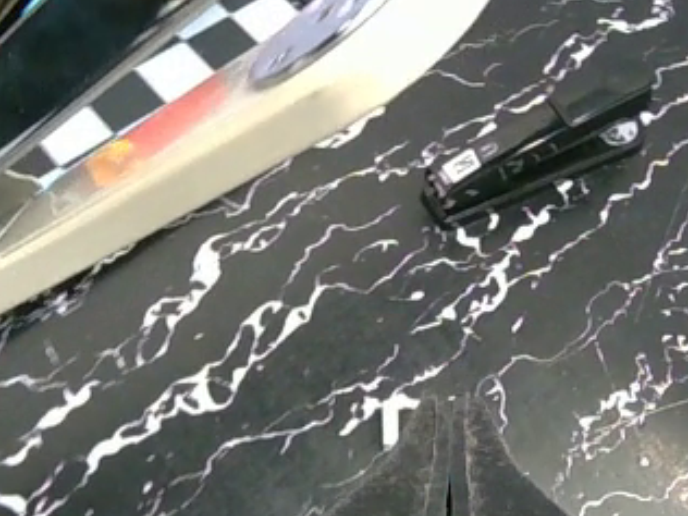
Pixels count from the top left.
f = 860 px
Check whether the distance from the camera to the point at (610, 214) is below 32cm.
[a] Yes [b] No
b
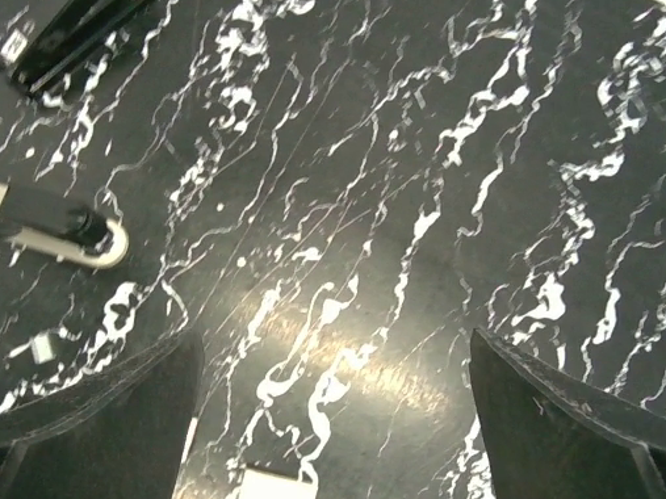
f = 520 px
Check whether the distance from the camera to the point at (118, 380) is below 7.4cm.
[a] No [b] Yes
a
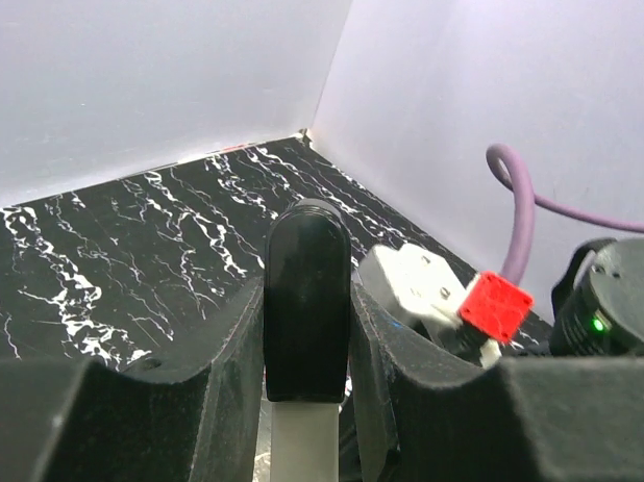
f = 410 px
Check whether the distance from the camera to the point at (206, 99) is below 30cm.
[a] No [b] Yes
a
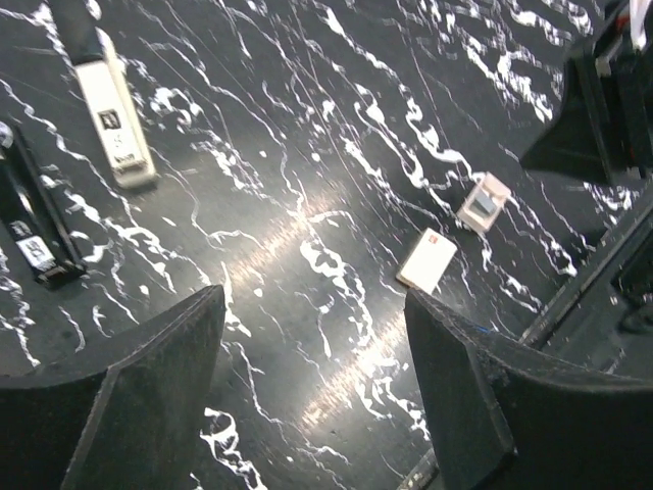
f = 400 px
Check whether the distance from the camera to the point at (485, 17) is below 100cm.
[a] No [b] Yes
b
